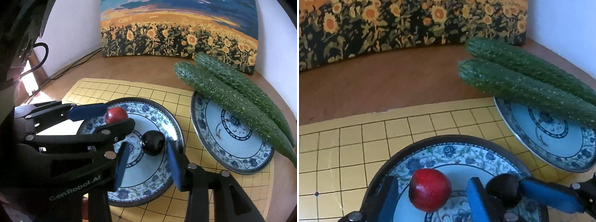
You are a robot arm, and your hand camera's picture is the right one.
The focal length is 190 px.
the red fruit at (430,189) breadth (cm): 2.8
the red fruit at (430,189) z distance from camera (cm): 11.5
